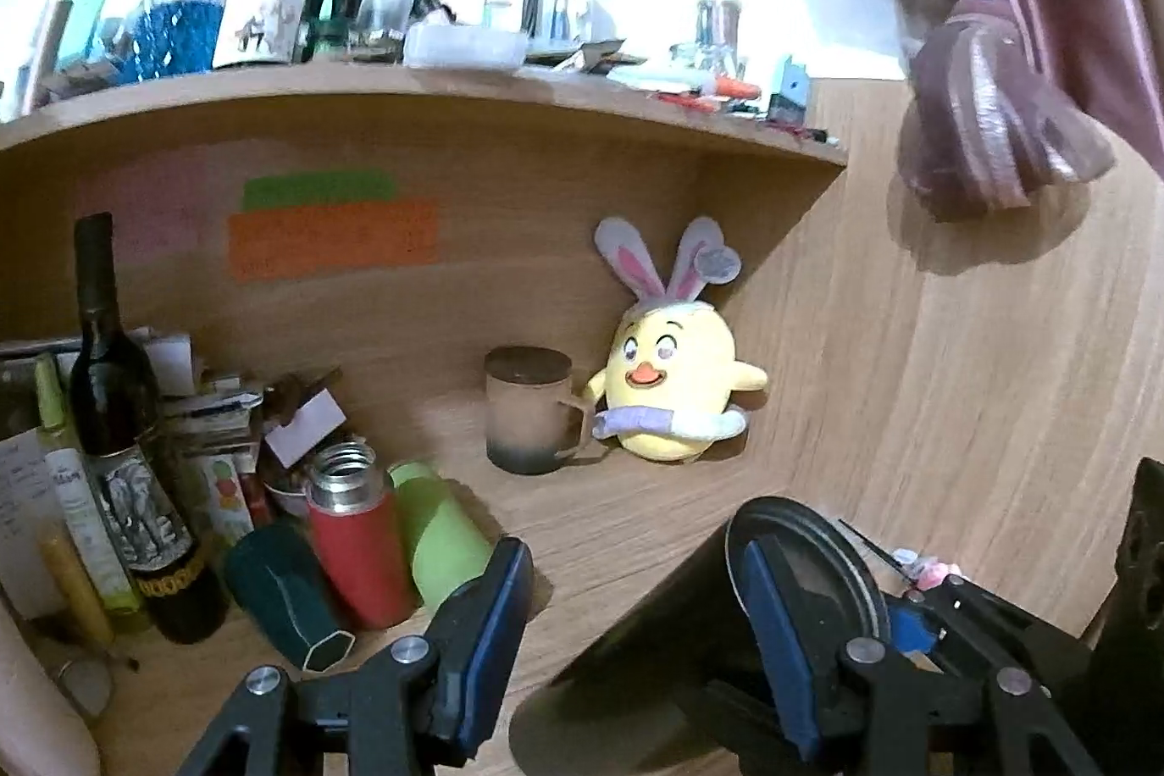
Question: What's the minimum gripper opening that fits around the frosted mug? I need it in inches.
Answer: Around 4.0 inches, I'd say.

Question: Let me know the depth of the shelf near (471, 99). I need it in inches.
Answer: Looks like 9.7 inches.

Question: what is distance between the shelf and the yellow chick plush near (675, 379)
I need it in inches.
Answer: The distance is about 13.9 inches.

